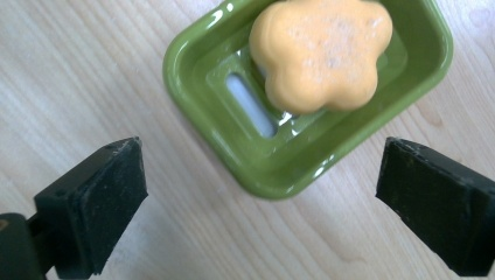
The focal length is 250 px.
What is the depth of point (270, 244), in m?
0.17
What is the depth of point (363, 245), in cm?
17.5
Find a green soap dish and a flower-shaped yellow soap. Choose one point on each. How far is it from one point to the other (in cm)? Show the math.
Green soap dish: pixel (276, 162), depth: about 13.3 cm
Flower-shaped yellow soap: pixel (320, 39), depth: about 10.5 cm
Difference in the image plane: about 5.6 cm
Depth difference = 13.3 - 10.5 = 2.8 cm
Distance = sqrt(difference in the image plane^2 + depth difference^2) = sqrt(5.6^2 + 2.8^2) = 6.3 cm
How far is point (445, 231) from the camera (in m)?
0.06
